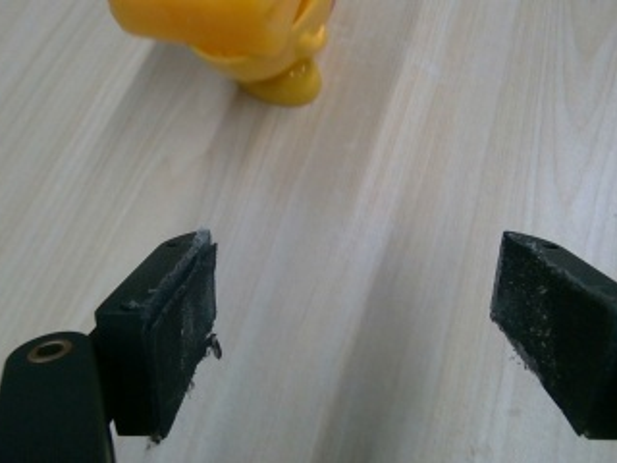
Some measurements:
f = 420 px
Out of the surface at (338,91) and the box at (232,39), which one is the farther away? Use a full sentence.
Of the surface at (338,91) and the box at (232,39), the more remote from the camera is the surface at (338,91).

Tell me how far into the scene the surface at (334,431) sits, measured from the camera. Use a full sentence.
The distance from the camera to the surface at (334,431) is 162 mm.

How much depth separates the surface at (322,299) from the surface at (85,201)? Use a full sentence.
The difference in camera distance, the surface at (85,201) minus the surface at (322,299), is 34 mm.

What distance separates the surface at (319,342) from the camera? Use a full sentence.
The camera's distance to the surface at (319,342) comes out to 174 mm.

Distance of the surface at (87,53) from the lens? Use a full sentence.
The image puts the surface at (87,53) at a depth of 250 mm.

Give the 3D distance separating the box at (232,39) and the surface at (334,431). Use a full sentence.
Between the box at (232,39) and the surface at (334,431), the distance is 151 mm.

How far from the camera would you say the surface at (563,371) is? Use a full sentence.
The image puts the surface at (563,371) at a depth of 77 mm.

